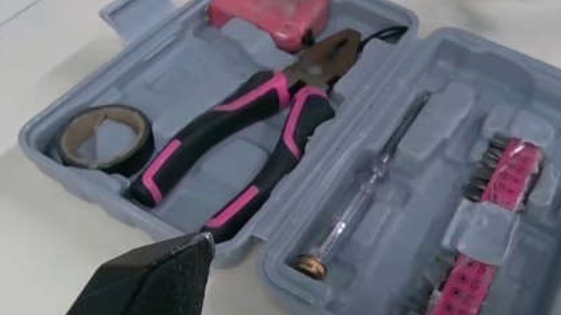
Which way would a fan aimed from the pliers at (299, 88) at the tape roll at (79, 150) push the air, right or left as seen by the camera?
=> left
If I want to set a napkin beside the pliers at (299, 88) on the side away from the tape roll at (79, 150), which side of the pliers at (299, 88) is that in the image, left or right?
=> right
